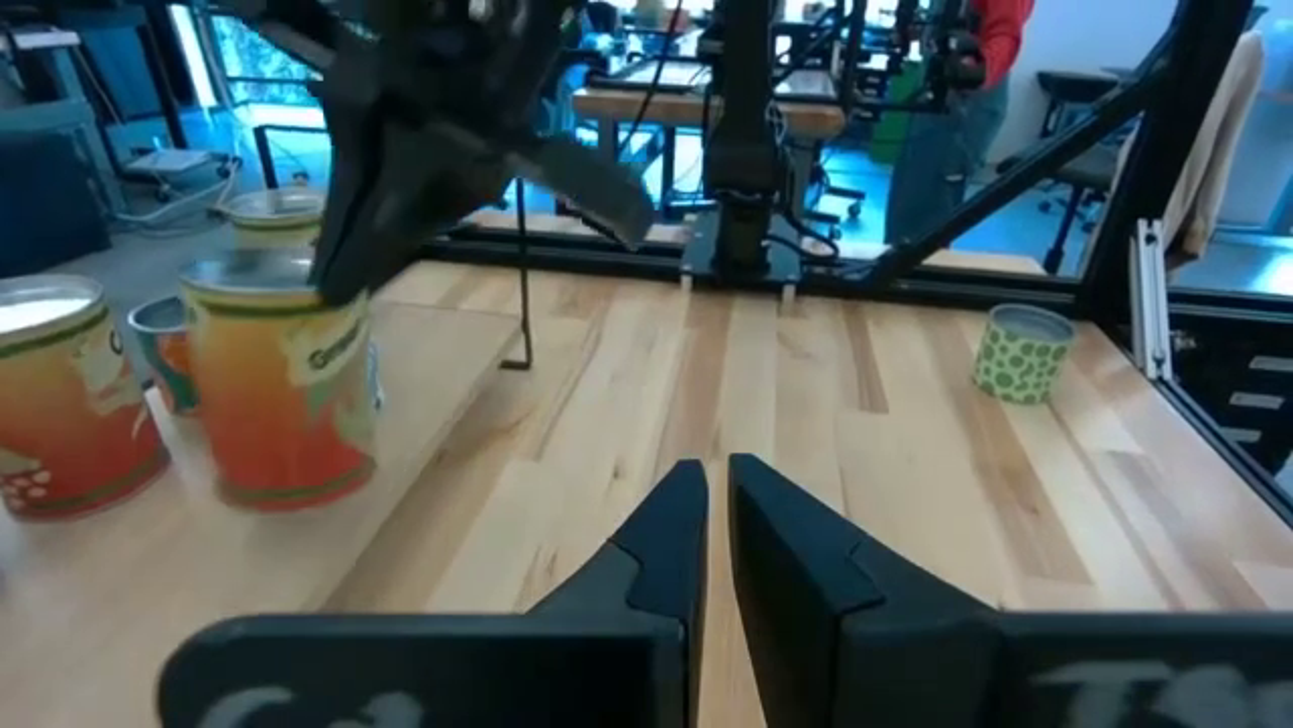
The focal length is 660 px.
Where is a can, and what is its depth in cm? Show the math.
Location: (83, 451)
Edge pixels: (84, 280), (84, 512)
Size in the image = 512 - 280 = 232 px
Actual size ≈ 11.5 cm
Depth = focal length · actual size / size in the image = 660 · 11.5 / 232 = 32.7 cm
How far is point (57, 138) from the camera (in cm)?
261.2
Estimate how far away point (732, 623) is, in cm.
33.4
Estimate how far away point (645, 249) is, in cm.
74.9
